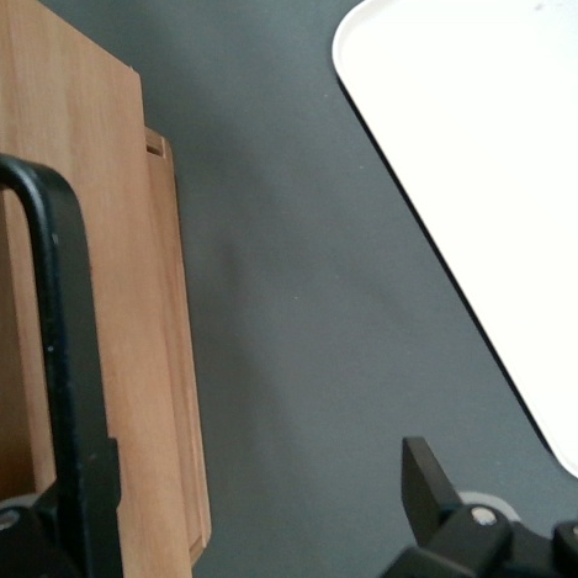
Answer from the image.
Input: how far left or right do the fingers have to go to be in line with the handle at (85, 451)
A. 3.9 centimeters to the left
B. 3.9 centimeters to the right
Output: A.
